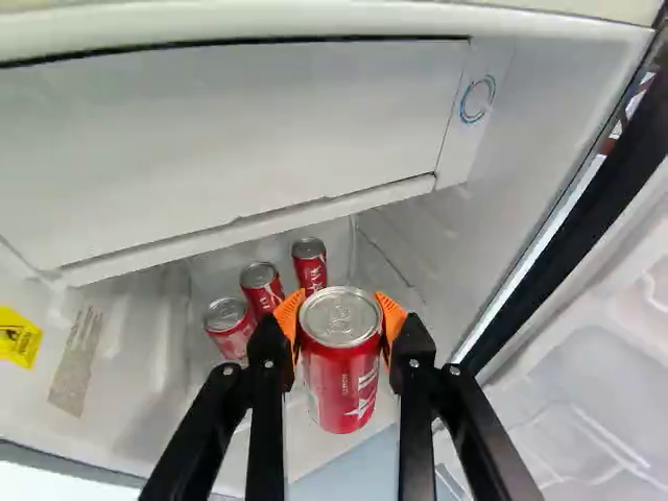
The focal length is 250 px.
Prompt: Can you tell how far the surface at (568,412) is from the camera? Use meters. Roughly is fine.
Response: I'd say 0.24 meters.

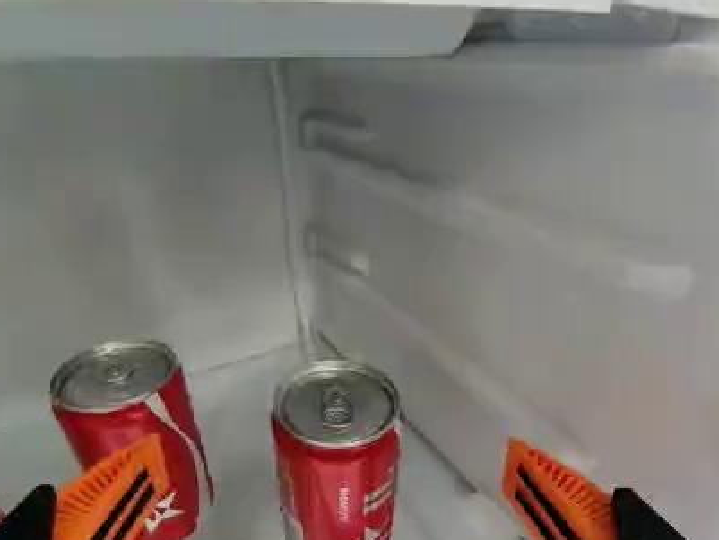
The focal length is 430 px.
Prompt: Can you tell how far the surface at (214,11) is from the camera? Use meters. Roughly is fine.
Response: I'd say 0.07 meters.

